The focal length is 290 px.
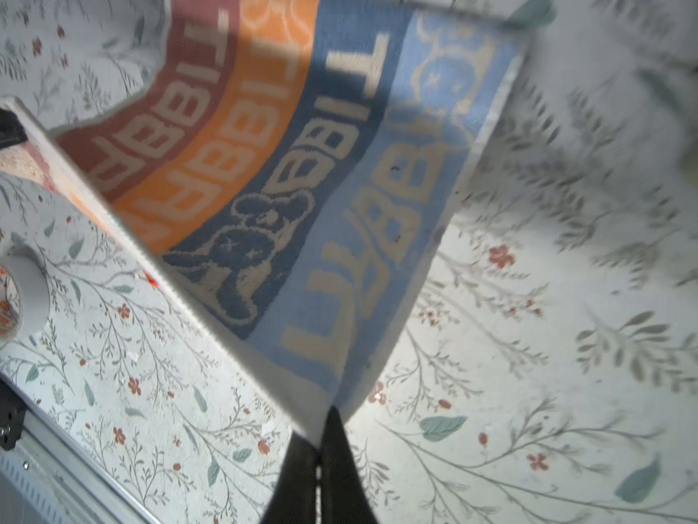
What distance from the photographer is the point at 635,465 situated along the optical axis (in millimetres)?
194

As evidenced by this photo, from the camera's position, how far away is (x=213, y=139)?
0.20 meters

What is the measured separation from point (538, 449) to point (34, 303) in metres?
0.48

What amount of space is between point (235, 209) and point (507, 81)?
16.8cm

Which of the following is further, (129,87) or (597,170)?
(129,87)

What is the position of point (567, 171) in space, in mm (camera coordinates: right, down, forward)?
(128, -50, 185)

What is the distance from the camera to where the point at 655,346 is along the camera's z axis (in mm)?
186

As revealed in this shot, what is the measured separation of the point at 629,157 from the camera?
0.18 m

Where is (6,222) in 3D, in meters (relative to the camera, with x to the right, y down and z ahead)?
(-0.411, -0.044, 0.312)

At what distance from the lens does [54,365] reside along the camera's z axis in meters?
0.32

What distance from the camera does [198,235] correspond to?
14.7 cm

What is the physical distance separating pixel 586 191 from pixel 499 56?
8.9cm

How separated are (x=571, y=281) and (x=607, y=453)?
0.10 metres

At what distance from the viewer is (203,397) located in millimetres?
266

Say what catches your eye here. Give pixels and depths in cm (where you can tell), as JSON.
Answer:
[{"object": "tape roll", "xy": [11, 299]}, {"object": "towel", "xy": [279, 181], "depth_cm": 17.4}]

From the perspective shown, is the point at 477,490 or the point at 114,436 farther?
the point at 114,436

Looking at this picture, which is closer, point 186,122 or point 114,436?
point 186,122

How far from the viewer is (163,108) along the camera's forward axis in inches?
8.17
